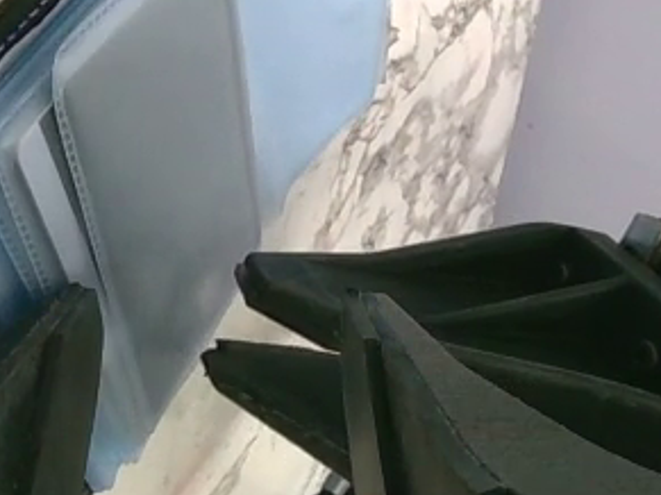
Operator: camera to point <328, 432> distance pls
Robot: Approximately 17.8 cm.
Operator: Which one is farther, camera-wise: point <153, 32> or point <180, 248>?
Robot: Point <180, 248>.
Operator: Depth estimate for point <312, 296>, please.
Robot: Approximately 17.1 cm.
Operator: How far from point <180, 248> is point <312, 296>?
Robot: Approximately 2.9 cm.
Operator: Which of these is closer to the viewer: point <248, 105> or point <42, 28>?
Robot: Point <42, 28>.
